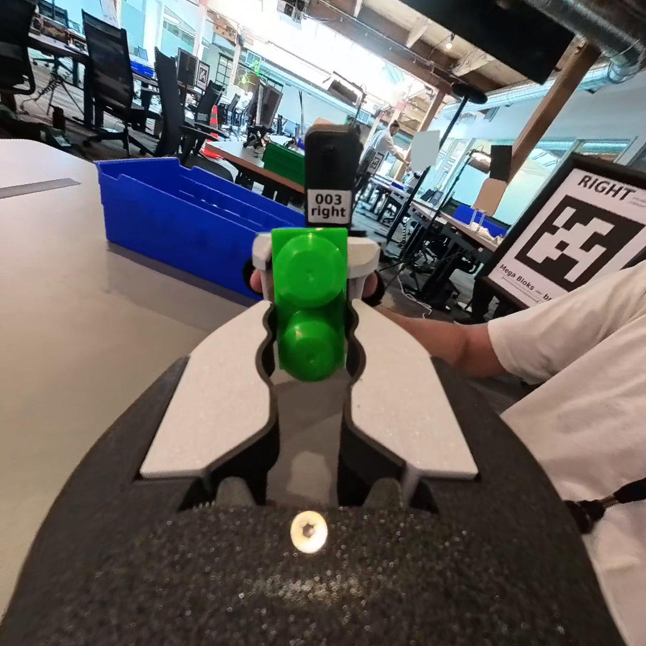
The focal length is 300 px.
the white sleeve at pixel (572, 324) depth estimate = 39.1 cm
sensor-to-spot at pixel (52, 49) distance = 229.8 cm
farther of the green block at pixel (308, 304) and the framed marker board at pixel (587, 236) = the framed marker board
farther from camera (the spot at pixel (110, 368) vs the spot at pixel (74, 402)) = the spot at pixel (110, 368)
